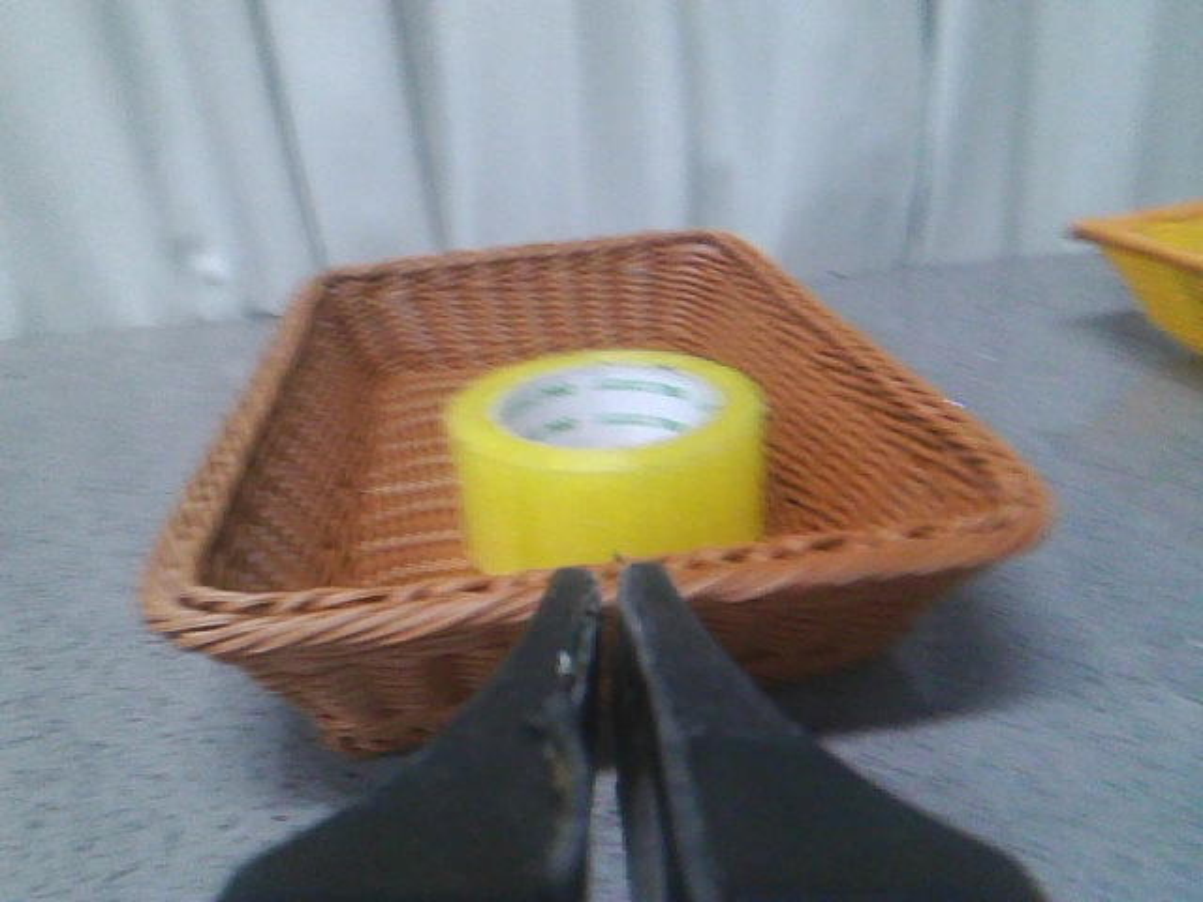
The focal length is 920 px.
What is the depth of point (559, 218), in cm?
65.8
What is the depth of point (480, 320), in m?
0.522
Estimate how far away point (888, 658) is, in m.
0.296
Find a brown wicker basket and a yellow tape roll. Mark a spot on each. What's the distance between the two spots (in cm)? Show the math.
Brown wicker basket: at (282, 602), depth ≈ 22.0 cm
Yellow tape roll: at (608, 461), depth ≈ 28.5 cm
Gap across the image ≈ 8.3 cm
Depth gap = 28.5 - 22.0 = 6.5 cm
Distance = √(gap across the image² + depth gap²) = √(8.3² + 6.5²) = 10.5 cm
